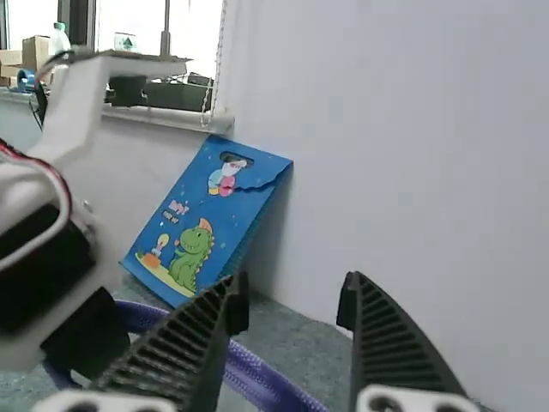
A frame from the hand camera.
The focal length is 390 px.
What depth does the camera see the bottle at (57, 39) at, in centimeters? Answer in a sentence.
The bottle at (57, 39) lies at roughly 129.3 centimeters from the camera.
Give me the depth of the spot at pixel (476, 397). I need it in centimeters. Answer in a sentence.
The spot at pixel (476, 397) lies at roughly 43.9 centimeters from the camera.
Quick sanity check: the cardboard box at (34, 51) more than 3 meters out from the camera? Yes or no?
no
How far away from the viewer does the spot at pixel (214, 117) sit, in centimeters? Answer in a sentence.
The spot at pixel (214, 117) sits 64.7 centimeters from the camera.
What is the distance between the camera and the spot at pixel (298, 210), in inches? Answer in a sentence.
The range from the camera to the spot at pixel (298, 210) is 22.9 inches.
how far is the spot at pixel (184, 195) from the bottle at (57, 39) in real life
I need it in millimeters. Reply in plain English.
Straight-line distance, the bottle at (57, 39) to the spot at pixel (184, 195): 1036 millimeters.
